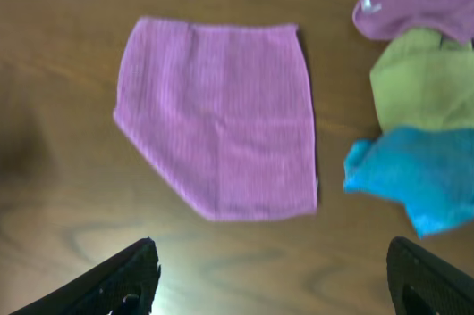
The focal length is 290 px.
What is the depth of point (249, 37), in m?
0.459
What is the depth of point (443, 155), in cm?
37.5
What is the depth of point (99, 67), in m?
0.448
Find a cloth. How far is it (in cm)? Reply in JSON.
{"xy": [214, 110], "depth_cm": 43.3}
